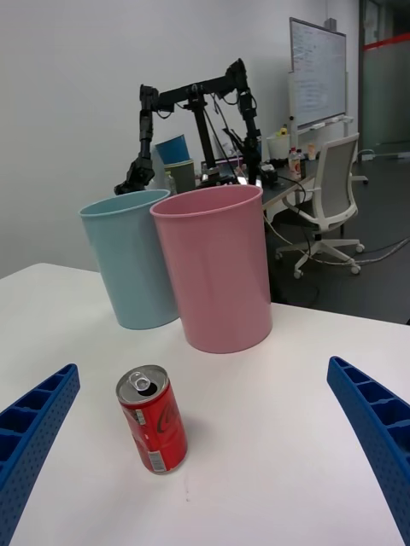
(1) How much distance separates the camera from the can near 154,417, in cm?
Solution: 31.4
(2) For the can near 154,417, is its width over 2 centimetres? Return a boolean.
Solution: true
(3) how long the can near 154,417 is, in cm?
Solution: 11.7
